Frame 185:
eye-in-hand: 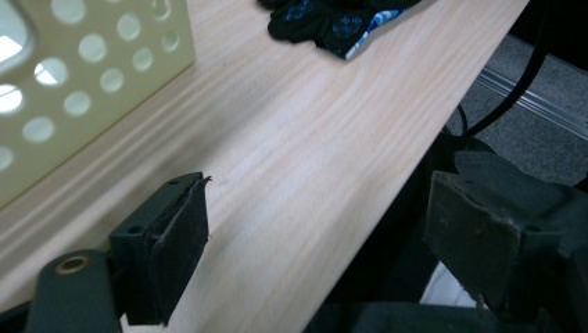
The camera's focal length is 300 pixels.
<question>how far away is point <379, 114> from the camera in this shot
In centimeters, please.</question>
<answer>15.0</answer>
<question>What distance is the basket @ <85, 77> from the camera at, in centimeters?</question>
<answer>10.6</answer>
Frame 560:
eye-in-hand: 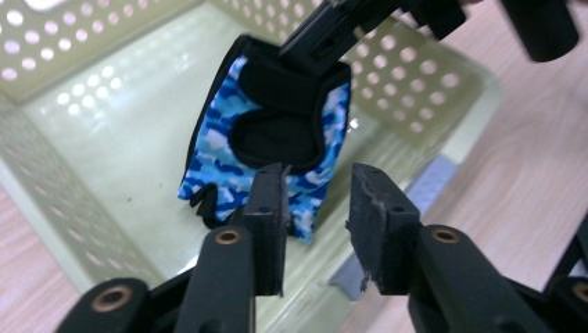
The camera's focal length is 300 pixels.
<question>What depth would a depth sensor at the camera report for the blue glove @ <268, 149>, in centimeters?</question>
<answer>18.0</answer>
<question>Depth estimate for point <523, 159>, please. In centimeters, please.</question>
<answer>23.8</answer>
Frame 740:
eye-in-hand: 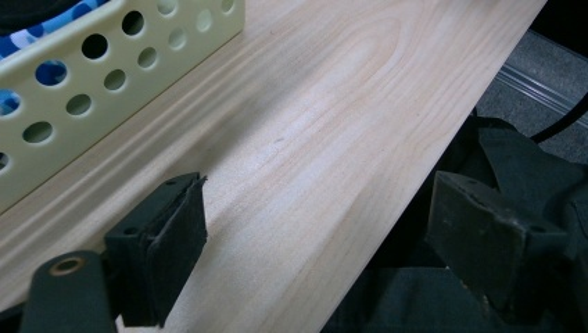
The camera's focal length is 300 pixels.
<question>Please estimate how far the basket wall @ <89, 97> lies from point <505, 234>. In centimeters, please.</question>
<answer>13.2</answer>
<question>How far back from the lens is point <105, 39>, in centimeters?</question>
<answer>9.7</answer>
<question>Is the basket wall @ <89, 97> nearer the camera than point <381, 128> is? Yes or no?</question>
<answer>yes</answer>
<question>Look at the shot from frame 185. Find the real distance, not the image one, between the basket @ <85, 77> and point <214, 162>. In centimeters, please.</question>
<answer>5.5</answer>
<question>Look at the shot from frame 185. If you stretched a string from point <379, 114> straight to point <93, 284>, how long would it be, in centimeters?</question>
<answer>13.3</answer>
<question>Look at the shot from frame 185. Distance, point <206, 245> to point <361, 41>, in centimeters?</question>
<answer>12.9</answer>
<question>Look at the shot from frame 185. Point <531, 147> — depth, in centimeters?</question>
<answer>95.2</answer>
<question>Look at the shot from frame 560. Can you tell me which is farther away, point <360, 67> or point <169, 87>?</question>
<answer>point <169, 87></answer>
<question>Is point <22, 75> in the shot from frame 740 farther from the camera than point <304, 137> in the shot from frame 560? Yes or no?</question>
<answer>no</answer>
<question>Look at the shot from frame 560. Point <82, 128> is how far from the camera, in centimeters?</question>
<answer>24.0</answer>
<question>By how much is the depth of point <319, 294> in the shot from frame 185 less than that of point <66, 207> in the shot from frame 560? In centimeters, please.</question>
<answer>4.4</answer>
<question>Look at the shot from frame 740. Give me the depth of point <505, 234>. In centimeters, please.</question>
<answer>6.4</answer>
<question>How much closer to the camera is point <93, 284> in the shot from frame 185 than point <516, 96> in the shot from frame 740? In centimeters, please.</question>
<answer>97.2</answer>
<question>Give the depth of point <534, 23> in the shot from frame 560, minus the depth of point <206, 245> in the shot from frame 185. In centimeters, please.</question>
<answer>4.7</answer>
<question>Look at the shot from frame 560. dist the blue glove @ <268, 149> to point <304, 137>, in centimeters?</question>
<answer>2.3</answer>
